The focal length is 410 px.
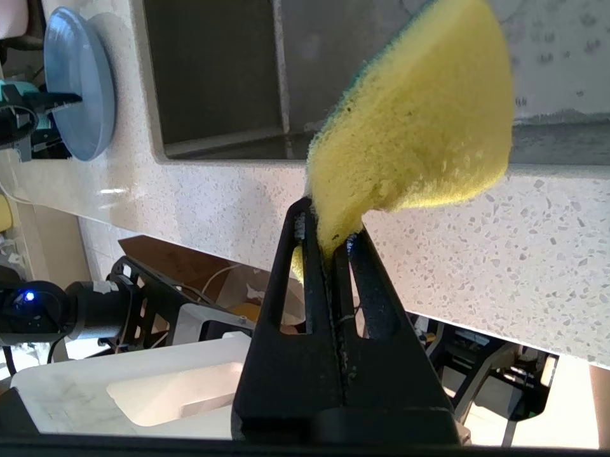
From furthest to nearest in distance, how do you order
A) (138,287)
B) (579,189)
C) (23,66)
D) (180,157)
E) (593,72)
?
1. (23,66)
2. (138,287)
3. (180,157)
4. (593,72)
5. (579,189)

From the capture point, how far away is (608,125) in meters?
0.338

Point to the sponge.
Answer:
(421,126)

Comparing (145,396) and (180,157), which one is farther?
(180,157)

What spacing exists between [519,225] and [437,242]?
49mm

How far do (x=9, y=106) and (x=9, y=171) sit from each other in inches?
23.65

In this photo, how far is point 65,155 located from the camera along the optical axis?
0.690 metres

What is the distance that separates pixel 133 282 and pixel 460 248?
0.533m

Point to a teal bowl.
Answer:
[26,87]

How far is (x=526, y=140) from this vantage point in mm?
318

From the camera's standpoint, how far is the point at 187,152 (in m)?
0.515

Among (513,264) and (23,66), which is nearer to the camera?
(513,264)

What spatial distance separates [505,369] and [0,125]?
3.731 ft

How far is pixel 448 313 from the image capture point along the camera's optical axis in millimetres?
269

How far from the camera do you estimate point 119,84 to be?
1.669ft

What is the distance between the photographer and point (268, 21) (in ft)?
1.928

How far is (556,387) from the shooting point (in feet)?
2.651

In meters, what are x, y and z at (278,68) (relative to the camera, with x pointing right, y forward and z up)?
(-0.040, 0.608, 0.239)

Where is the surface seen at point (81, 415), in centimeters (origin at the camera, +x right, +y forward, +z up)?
(-14.7, 26.1, -12.3)
